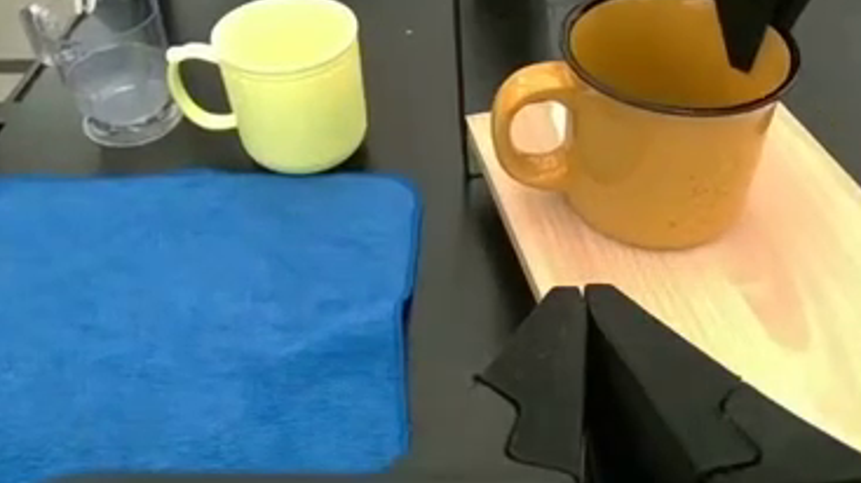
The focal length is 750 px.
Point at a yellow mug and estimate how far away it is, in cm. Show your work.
Position in the image: (285, 50)
Endpoints: (258, 0), (274, 170)
Span in the image = sqrt((274 - 258)**2 + (170 - 0)**2) = 171 px
Actual span ~ 10.7 cm
Distance = focal length * actual span / span in the image = 750 * 10.7 / 171 = 46.9 cm
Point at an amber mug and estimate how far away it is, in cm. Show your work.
Position in the image: (651, 167)
Endpoints: (555, 61), (755, 168)
Span in the image = sqrt((755 - 555)**2 + (168 - 61)**2) = 227 px
Actual span ~ 10.9 cm
Distance = focal length * actual span / span in the image = 750 * 10.9 / 227 = 36.0 cm
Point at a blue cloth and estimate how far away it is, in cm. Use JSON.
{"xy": [144, 322], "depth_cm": 40.2}
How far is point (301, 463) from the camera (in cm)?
34.6
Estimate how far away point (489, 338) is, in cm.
40.2
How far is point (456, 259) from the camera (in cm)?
44.1
